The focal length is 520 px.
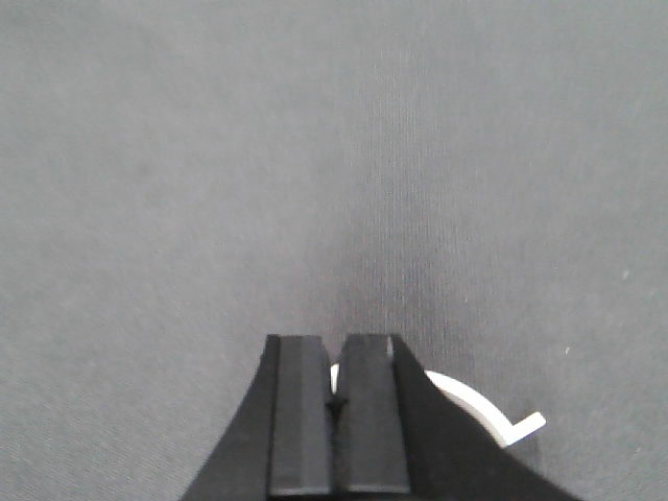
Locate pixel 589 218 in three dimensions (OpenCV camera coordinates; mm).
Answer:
(160, -10, 324)

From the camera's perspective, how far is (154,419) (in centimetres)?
28.9

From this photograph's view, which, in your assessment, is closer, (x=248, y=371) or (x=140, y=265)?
(x=248, y=371)

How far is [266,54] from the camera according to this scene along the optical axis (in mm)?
417

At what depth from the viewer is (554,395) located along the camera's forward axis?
0.28 metres

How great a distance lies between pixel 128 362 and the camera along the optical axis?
0.31 metres

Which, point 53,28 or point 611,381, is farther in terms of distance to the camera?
point 53,28

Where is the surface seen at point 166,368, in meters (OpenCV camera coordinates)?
(-0.096, 0.079, 0.302)

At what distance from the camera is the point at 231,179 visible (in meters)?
0.36

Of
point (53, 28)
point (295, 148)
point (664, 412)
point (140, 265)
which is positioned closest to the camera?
point (664, 412)

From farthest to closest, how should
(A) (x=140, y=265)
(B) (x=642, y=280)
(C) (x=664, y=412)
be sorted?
1. (A) (x=140, y=265)
2. (B) (x=642, y=280)
3. (C) (x=664, y=412)

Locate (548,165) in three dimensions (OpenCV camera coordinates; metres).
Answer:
(0.143, -0.046, 0.345)

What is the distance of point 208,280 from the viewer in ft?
1.07

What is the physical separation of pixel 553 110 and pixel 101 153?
0.33m

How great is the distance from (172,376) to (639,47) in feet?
1.30

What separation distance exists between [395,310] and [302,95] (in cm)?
18.4

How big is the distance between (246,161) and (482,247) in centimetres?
17.2

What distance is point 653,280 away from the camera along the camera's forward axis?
0.30 meters

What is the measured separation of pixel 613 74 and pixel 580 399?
23.7cm

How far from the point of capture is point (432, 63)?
39.7 centimetres

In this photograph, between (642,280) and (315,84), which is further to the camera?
(315,84)

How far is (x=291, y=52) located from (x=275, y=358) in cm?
35.9

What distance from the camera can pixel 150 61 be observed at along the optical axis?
1.394 ft
